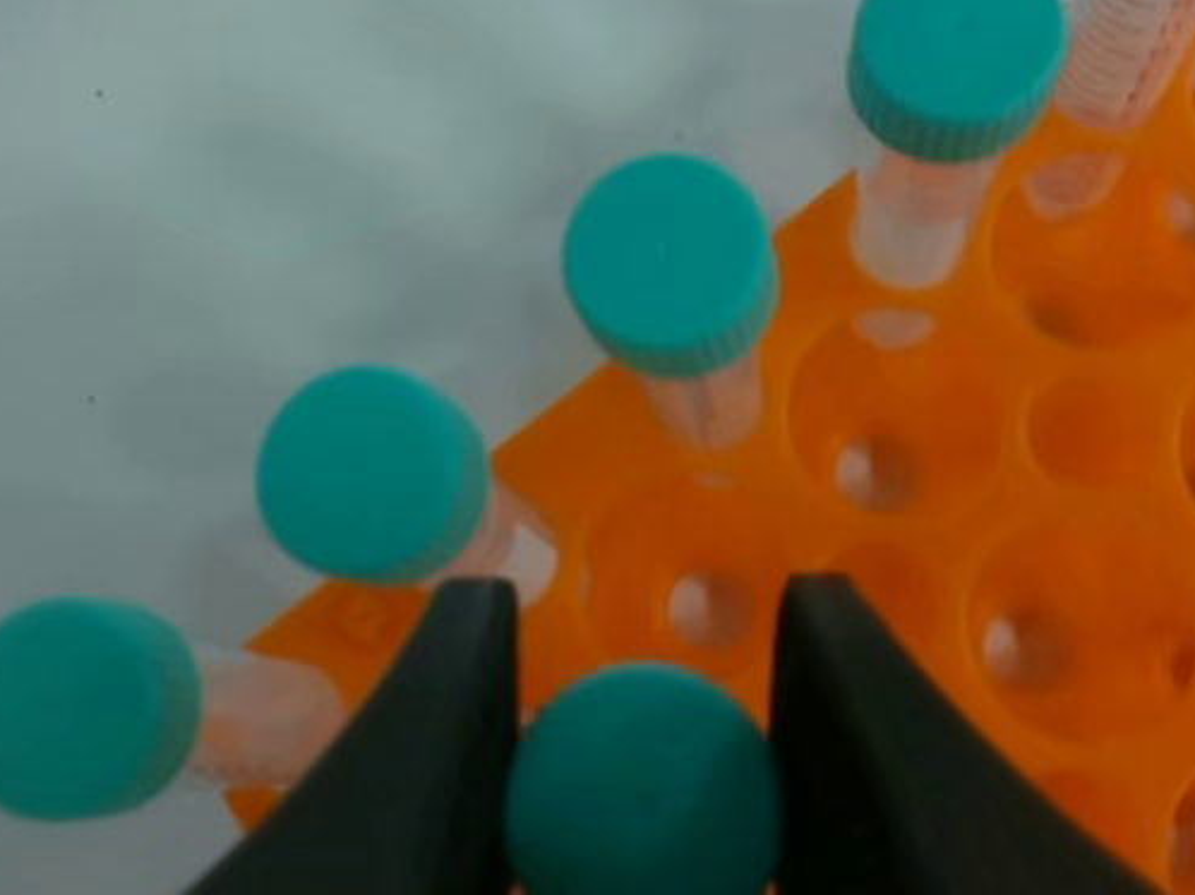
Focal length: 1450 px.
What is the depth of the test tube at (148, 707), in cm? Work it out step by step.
True size ≈ 1.7 cm
Edges: (148, 610), (148, 800)
Size in the image = 800 - 610 = 190 px
Depth = focal length × true size / size in the image = 1450 × 1.7 / 190 = 13.0 cm
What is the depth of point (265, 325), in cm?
26.5
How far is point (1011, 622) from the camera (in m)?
0.222
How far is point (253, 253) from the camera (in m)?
0.270
